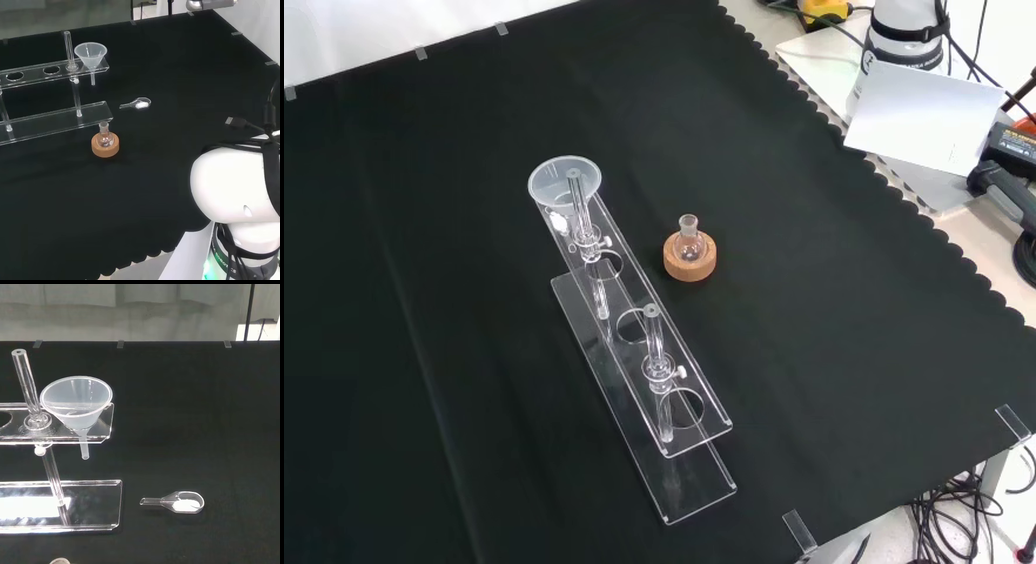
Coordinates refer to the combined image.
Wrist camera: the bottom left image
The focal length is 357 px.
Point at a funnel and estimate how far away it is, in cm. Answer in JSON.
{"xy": [76, 403], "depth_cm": 49.8}
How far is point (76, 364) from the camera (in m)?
0.94
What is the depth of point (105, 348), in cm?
100.7
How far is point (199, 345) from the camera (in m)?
1.03
